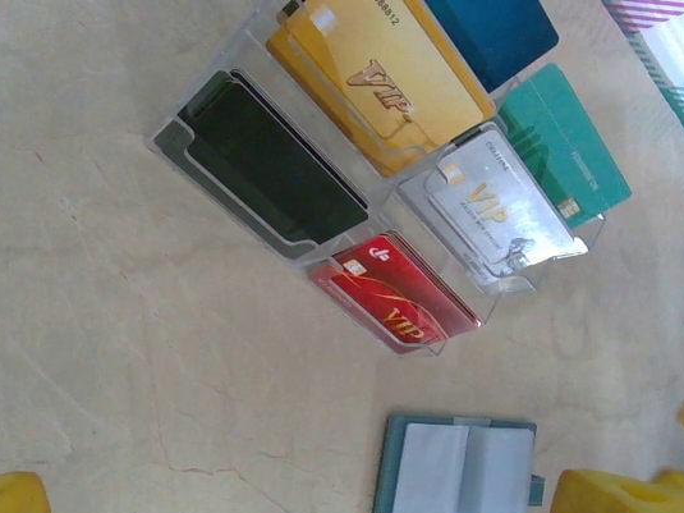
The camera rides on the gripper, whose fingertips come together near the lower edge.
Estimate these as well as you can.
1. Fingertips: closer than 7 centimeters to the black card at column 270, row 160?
No.
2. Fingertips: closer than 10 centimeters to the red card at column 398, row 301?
No.
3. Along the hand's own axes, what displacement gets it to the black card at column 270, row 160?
Left by 1.1 centimeters; up by 3.4 centimeters; forward by 16.1 centimeters.
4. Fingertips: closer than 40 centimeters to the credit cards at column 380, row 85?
Yes.
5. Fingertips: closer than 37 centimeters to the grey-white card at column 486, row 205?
Yes.
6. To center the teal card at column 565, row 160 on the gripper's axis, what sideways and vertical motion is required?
Right by 13.2 centimeters; up by 3.1 centimeters.
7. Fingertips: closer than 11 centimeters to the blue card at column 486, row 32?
No.
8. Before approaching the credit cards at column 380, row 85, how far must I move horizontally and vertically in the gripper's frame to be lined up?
Right by 3.6 centimeters; up by 6.4 centimeters.
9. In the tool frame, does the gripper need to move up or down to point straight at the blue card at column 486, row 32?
Up.
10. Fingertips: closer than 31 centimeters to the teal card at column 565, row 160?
Yes.
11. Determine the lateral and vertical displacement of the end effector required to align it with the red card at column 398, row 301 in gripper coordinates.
Right by 5.7 centimeters; down by 4.6 centimeters.
